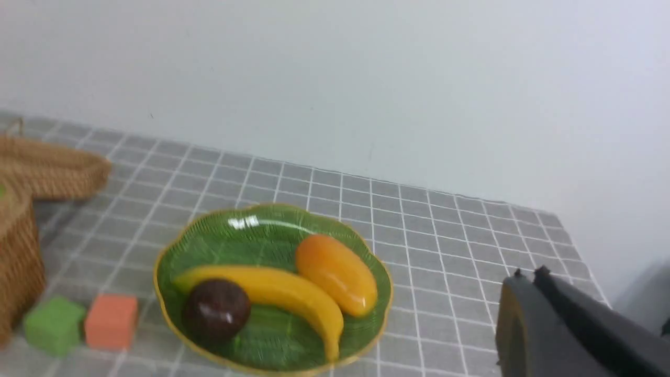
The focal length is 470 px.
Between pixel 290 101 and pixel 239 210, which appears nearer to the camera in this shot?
pixel 239 210

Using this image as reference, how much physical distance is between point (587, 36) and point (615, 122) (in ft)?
0.492

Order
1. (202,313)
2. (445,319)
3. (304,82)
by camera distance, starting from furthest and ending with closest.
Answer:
(304,82), (445,319), (202,313)

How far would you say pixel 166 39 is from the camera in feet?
2.168

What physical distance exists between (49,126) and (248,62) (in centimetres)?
32.8

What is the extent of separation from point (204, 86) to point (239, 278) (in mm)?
335

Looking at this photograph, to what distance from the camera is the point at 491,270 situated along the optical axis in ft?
2.152

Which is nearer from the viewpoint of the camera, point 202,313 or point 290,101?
point 202,313

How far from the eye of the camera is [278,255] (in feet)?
1.941

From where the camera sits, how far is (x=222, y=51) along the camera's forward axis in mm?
671

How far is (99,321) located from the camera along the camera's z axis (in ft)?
1.401

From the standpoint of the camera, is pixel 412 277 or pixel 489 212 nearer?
pixel 412 277

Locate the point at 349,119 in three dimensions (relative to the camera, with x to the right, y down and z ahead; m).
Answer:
(0.008, -0.121, 0.732)

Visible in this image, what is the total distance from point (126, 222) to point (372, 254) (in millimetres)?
307

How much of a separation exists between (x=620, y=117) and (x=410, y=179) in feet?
1.077

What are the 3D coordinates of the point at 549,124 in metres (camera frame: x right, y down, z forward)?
(0.314, -0.112, 0.731)

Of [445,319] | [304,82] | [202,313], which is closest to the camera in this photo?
[202,313]

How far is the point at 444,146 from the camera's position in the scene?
0.755 meters

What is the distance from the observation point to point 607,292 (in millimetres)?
925

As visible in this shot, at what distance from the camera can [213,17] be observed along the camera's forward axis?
2.109ft

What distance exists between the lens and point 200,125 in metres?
0.740

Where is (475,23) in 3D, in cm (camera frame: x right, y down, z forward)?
(17.8, -23.7, 64.9)

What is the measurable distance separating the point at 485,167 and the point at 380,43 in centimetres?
26.8
